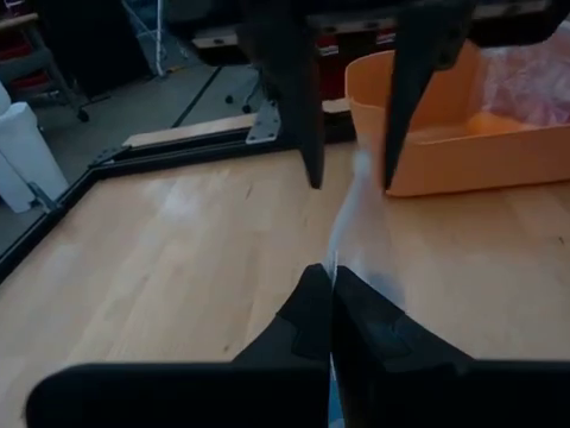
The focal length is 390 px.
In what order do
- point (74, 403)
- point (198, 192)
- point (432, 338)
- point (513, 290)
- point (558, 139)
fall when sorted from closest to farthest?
point (74, 403) → point (432, 338) → point (513, 290) → point (558, 139) → point (198, 192)

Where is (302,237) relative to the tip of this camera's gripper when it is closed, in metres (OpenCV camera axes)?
(0.006, 0.005, 0.313)

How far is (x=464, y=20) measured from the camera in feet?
0.519

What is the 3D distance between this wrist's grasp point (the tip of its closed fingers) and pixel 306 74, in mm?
109

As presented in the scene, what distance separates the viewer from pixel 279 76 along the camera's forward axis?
180 mm

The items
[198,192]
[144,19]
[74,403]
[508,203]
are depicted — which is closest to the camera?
[74,403]

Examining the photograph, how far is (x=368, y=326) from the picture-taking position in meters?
0.069

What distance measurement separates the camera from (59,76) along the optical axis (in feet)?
11.318

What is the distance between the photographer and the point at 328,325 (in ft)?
0.228

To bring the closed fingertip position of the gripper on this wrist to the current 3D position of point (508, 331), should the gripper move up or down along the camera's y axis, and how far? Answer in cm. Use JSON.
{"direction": "down", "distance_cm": 6.7}

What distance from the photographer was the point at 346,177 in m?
0.500

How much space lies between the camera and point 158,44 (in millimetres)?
4377

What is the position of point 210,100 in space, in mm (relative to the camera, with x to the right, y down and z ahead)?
(-630, -964, 3288)

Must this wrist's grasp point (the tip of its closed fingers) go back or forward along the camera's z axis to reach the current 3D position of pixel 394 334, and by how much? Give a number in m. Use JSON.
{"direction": "back", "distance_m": 0.044}

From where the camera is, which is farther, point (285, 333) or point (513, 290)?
point (513, 290)

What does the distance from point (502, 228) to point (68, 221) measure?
567mm

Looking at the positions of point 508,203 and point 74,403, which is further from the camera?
point 508,203

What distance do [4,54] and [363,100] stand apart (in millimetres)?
3945

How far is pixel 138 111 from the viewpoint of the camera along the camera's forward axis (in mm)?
3503

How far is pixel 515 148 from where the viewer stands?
1.205 ft

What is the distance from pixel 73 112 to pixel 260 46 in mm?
4227

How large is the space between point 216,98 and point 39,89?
5.576 ft

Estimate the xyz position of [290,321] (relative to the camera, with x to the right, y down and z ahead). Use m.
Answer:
(0.001, 0.020, 0.071)

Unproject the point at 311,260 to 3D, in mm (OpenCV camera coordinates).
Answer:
(27, 47, 388)

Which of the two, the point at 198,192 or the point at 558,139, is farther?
the point at 198,192

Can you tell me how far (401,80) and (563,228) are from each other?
11.25 inches

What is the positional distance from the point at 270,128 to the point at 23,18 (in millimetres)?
3606
